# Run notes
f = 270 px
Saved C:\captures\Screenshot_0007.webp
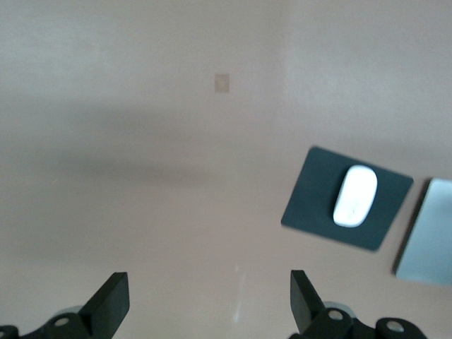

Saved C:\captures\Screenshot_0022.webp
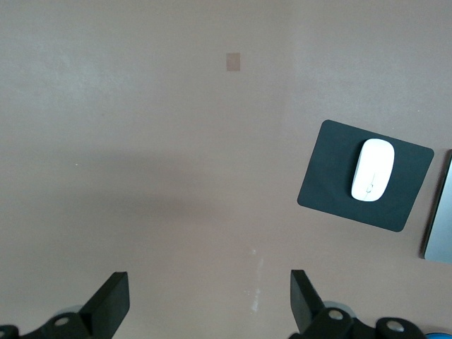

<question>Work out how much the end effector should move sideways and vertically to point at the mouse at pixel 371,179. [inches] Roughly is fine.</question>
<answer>right: 10in / up: 1in</answer>
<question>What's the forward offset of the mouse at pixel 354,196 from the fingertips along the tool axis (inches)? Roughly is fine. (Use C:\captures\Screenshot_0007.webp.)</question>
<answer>approximately 12in</answer>
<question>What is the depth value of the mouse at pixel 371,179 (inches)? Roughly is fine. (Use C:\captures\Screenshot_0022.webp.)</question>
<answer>approximately 19in</answer>
